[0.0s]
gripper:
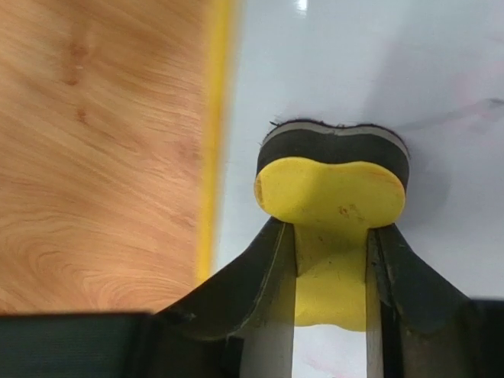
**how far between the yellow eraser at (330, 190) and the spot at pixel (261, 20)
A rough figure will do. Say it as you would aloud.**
Four centimetres

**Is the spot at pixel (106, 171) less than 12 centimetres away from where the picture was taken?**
No

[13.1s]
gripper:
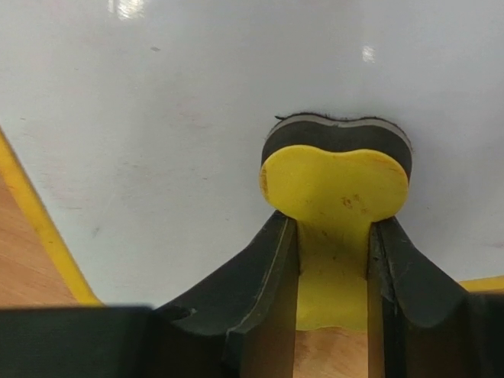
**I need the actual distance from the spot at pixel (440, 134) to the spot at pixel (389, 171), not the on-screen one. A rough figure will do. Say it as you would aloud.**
Four centimetres

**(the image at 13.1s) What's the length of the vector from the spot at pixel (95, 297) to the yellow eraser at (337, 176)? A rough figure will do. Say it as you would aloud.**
Eleven centimetres

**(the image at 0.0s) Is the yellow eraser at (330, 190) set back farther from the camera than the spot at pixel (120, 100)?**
No

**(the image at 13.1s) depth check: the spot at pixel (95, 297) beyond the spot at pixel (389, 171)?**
Yes

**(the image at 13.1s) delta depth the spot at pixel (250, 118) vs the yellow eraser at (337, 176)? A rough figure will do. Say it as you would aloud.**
Two centimetres

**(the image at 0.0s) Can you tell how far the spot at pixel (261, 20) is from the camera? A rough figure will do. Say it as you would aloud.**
Twelve centimetres

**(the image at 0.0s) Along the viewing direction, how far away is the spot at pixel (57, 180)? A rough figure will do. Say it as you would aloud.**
Thirty-one centimetres

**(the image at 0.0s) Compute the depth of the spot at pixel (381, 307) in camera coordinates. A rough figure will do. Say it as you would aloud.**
Eight centimetres

